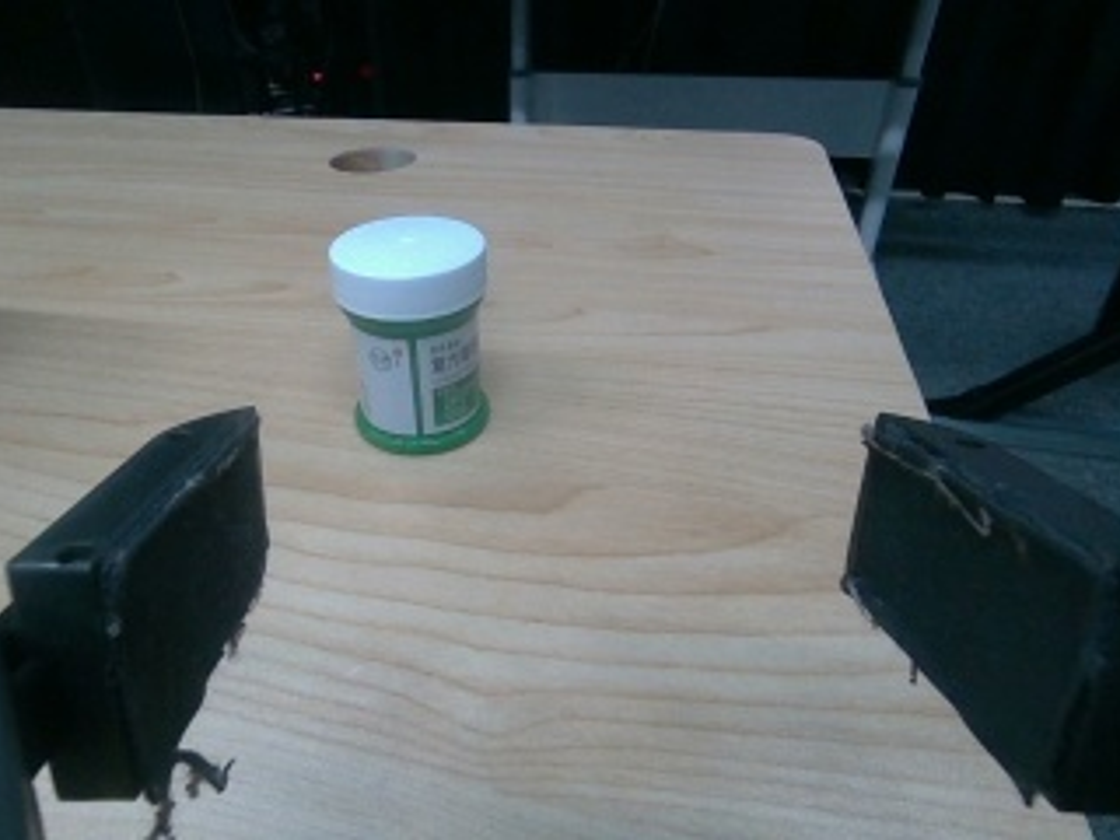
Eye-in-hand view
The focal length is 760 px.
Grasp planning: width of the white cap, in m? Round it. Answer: 0.04
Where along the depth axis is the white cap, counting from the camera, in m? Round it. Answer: 0.19
